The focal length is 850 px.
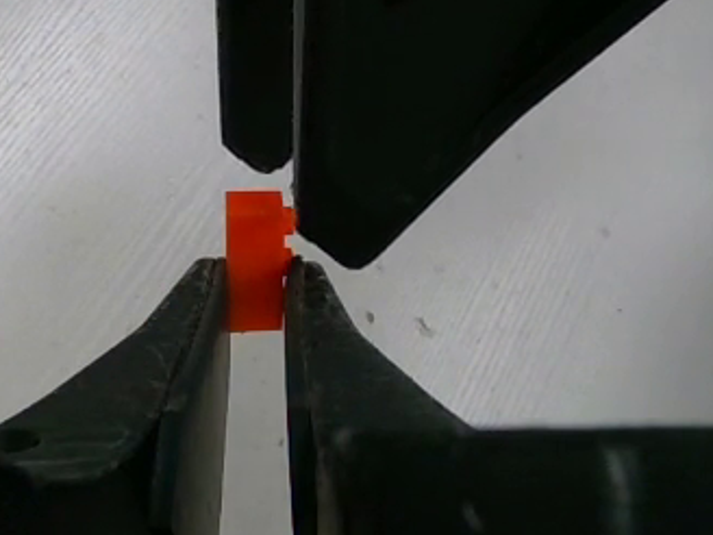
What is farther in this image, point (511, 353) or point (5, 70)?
point (511, 353)

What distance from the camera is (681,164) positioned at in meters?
0.493

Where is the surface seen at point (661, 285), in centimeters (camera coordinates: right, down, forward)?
(16.3, 0.9, 47.2)

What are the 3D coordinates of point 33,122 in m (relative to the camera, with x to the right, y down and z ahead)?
(-0.144, -0.064, 0.364)

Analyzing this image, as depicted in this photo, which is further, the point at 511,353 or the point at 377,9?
the point at 511,353

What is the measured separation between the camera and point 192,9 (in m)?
0.401

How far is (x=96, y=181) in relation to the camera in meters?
0.369

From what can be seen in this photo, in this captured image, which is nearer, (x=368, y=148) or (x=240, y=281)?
(x=368, y=148)

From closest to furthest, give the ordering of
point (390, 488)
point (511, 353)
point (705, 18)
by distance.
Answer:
point (390, 488)
point (511, 353)
point (705, 18)

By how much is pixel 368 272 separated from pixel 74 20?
0.598ft

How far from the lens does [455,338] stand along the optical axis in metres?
0.421

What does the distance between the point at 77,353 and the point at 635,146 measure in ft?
1.050

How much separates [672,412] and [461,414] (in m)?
0.121

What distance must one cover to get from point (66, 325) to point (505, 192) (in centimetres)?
22.9

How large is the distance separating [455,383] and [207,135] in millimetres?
166

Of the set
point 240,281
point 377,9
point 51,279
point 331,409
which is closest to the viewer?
point 331,409

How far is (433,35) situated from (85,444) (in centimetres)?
6.6

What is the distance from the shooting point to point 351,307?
0.404m

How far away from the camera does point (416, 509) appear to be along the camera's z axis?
0.109ft

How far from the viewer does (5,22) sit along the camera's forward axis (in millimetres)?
366

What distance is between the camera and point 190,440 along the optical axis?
0.081 meters

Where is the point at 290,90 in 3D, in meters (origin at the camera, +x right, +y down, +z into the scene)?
(-0.012, -0.033, 0.156)

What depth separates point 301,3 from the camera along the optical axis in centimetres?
10.5
